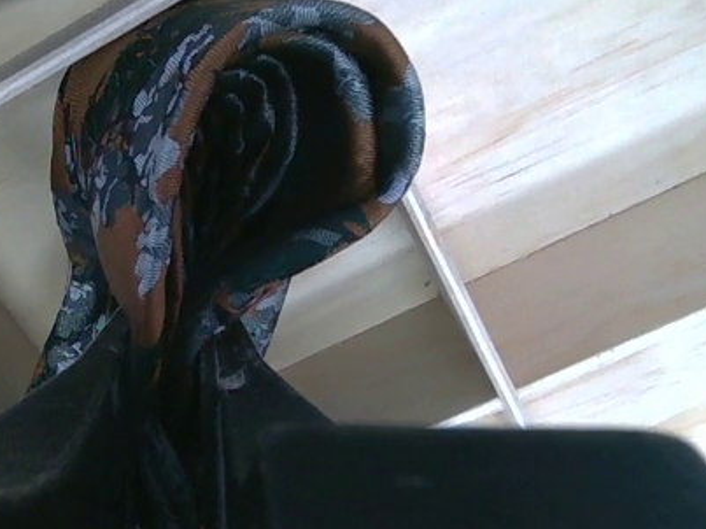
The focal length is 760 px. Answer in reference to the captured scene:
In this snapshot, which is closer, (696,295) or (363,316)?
(696,295)

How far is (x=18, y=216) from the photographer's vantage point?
18.2cm

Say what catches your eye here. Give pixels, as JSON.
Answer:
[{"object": "rolled rust-brown tie", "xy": [240, 135]}]

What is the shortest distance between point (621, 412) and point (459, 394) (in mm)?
84

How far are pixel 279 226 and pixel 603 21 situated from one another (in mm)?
104

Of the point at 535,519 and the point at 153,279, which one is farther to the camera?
the point at 153,279

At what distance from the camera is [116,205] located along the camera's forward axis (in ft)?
0.37

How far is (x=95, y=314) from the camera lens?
0.447ft

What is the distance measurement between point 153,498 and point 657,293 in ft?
0.40

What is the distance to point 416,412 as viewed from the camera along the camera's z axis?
18.1 centimetres

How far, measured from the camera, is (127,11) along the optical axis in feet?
0.41

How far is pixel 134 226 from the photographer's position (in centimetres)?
10.8

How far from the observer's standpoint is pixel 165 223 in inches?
4.15

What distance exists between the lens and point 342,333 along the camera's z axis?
0.21 m

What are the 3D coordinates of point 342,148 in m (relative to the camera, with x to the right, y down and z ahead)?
(-0.002, -0.020, 0.129)

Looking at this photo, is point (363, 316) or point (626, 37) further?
point (363, 316)

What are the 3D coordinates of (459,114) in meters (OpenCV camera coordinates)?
(0.025, -0.037, 0.192)

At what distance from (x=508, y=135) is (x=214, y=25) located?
0.10 meters
